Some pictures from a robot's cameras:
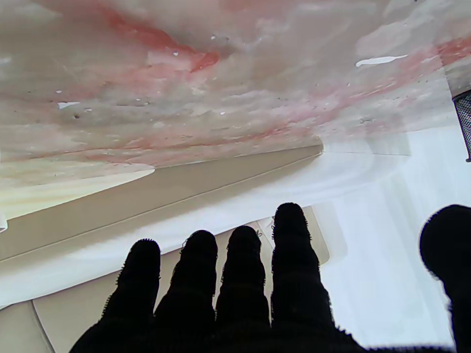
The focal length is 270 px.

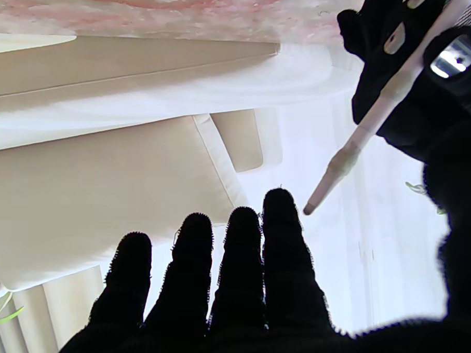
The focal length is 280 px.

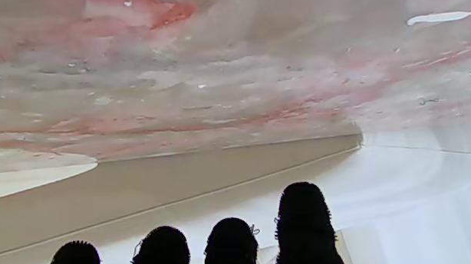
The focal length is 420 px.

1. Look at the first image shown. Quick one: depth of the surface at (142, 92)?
Approximately 19.3 centimetres
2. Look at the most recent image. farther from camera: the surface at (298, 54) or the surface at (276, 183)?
The surface at (276, 183)
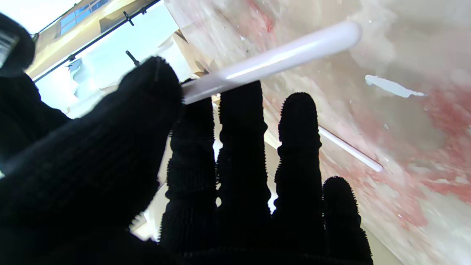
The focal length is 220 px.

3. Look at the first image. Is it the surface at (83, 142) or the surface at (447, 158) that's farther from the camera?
The surface at (447, 158)
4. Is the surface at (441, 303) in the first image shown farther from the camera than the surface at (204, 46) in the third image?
Yes
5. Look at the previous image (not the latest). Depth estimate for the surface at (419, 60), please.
Approximately 28.6 centimetres
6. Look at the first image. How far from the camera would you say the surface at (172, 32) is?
Approximately 13.6 centimetres
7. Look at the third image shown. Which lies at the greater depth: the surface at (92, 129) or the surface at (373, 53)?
The surface at (92, 129)
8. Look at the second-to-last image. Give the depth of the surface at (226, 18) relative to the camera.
Approximately 18.3 centimetres
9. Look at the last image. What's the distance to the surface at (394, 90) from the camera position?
Approximately 16.1 centimetres
